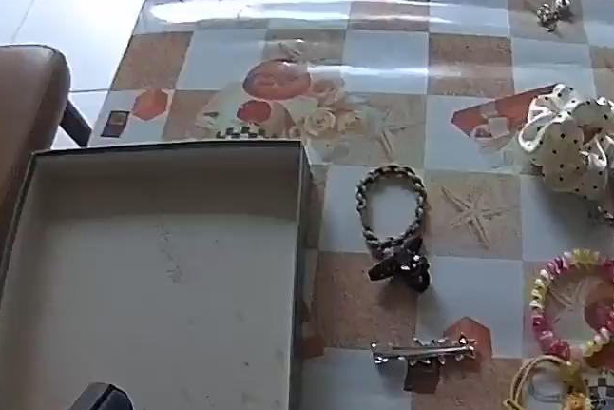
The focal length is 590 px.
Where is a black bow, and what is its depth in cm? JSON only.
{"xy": [404, 259], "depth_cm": 36.1}
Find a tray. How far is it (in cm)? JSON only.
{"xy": [150, 276], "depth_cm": 37.4}
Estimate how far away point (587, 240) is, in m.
0.38
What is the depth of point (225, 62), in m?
0.46
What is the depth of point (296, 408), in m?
0.32
